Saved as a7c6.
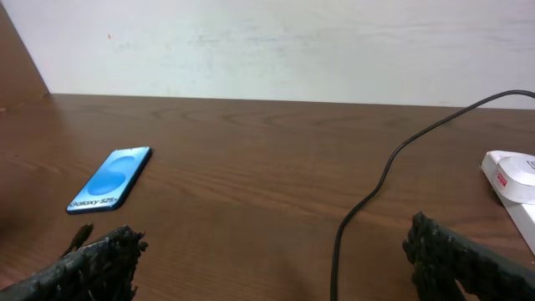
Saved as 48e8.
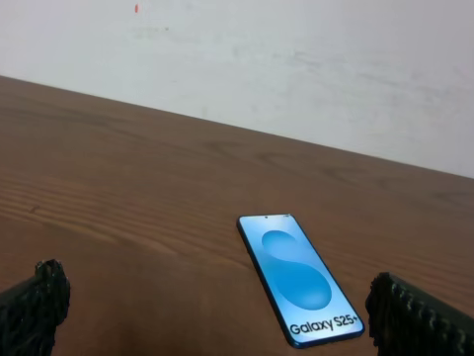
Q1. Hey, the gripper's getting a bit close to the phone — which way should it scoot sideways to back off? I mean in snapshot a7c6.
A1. right

